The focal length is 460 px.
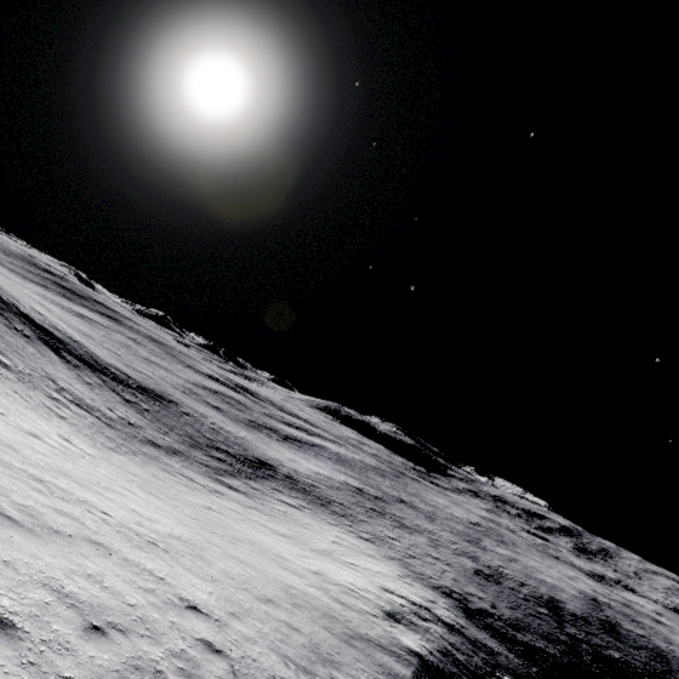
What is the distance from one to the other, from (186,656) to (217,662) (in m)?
0.69

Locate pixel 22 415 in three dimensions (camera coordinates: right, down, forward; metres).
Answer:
(-12.83, 3.10, 17.05)

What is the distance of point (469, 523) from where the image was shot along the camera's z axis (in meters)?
73.3

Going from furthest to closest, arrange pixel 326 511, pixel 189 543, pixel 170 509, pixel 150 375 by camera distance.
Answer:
pixel 150 375
pixel 326 511
pixel 170 509
pixel 189 543

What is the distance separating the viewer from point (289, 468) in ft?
159

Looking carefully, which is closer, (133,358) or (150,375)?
(150,375)

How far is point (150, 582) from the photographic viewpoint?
25.0 feet

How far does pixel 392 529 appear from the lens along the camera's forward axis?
44.1 meters

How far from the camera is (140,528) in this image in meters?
11.0

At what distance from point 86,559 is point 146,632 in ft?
6.08

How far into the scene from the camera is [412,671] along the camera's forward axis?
538 inches

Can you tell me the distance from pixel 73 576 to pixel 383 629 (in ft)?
44.7

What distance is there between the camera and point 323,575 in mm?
19324

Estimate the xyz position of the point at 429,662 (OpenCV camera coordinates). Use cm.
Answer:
(328, 1201, 1630)

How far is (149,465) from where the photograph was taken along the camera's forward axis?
952 inches

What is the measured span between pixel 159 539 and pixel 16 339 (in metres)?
28.9

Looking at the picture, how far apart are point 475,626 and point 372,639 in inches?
739

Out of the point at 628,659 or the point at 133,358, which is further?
the point at 133,358

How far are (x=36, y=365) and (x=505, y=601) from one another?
1675 inches

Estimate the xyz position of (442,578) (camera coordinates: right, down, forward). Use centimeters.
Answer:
(809, 1926, 3598)

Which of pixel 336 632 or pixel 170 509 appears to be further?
pixel 170 509

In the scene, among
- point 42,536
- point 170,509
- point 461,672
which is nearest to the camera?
point 42,536

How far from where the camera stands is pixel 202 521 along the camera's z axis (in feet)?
57.5
